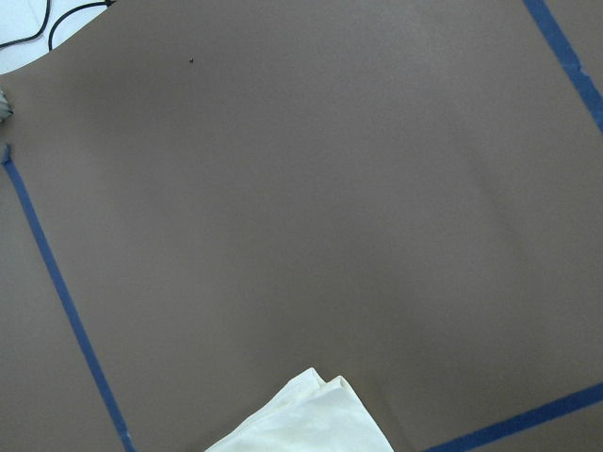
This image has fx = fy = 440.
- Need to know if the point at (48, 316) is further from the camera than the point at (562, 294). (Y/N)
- Y
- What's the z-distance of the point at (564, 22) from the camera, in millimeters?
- 264 mm
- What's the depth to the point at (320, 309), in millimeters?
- 303 mm
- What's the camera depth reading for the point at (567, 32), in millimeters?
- 264 mm
